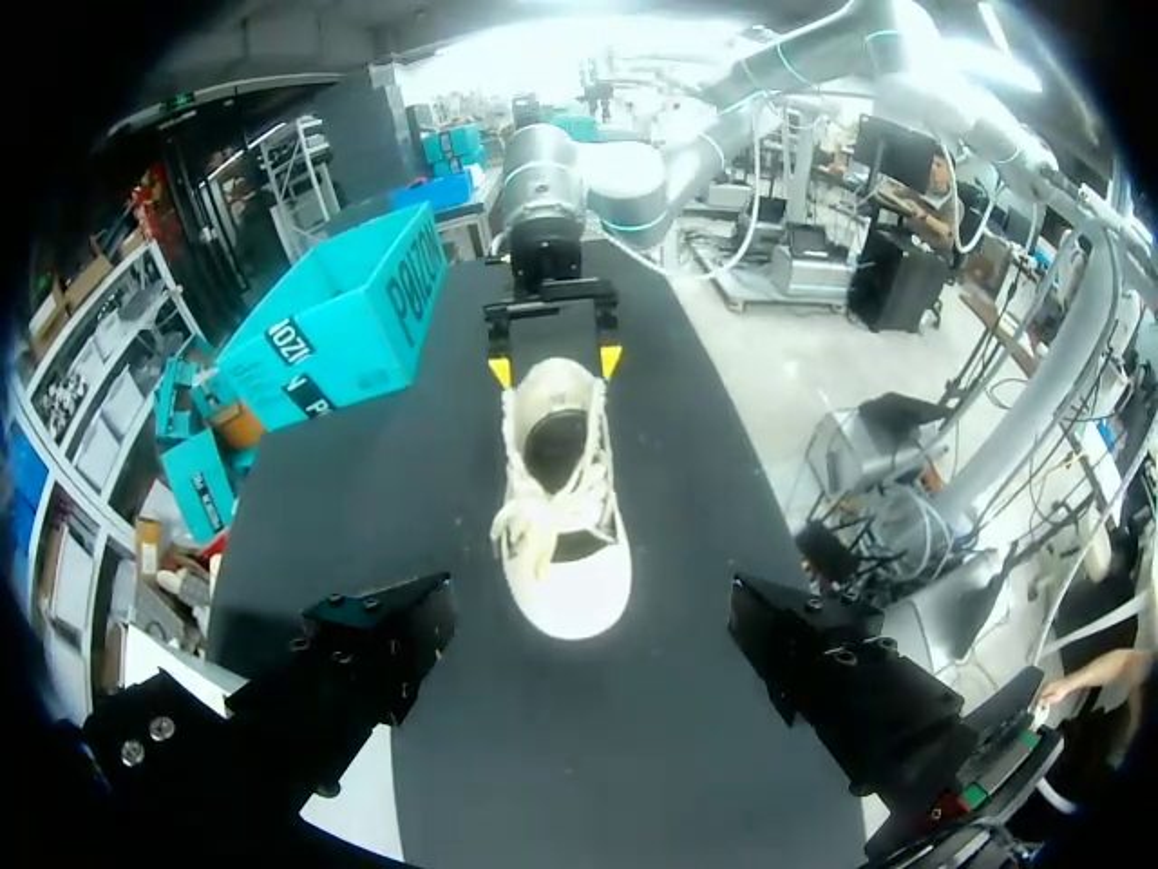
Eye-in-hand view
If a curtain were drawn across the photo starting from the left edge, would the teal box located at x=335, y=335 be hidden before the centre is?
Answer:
yes
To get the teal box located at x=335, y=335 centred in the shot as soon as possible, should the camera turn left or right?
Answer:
left
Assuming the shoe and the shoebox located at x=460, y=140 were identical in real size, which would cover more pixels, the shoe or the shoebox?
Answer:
the shoe
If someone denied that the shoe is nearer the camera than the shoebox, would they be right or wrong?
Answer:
wrong
